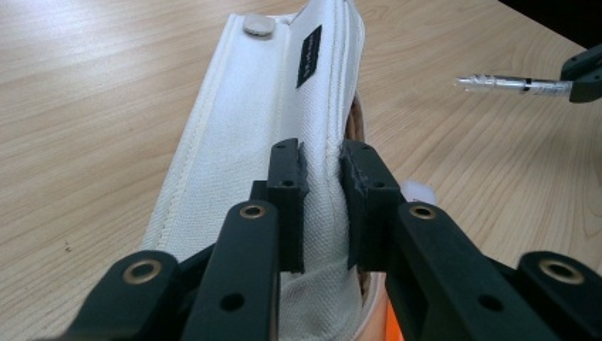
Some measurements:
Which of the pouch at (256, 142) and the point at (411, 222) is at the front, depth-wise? the point at (411, 222)
